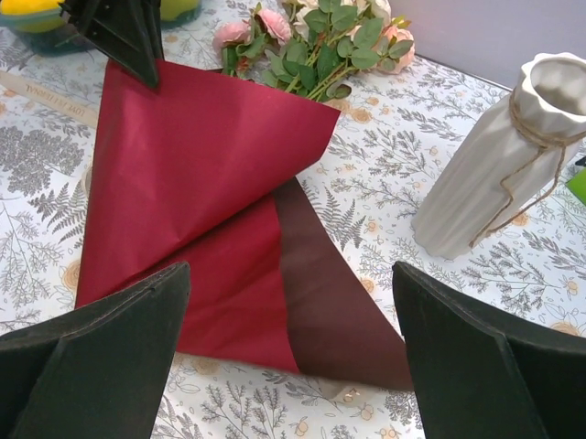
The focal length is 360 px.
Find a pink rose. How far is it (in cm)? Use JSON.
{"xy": [233, 32], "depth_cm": 53.9}
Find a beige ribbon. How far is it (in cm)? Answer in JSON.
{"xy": [546, 142], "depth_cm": 26.2}
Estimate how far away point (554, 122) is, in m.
0.246
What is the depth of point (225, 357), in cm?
37.5
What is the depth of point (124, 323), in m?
0.092
